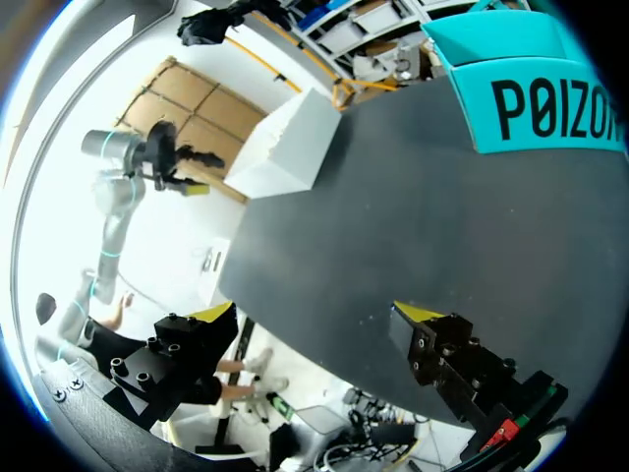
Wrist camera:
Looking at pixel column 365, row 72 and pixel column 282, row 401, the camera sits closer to pixel column 282, row 401.
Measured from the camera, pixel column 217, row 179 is 1363 mm away.
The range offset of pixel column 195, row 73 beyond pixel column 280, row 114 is 477 mm.
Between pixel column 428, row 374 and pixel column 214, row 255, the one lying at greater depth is pixel column 214, row 255.
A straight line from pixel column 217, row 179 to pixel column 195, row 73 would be 1024 mm long.
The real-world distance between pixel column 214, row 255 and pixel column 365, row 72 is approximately 2483 mm.
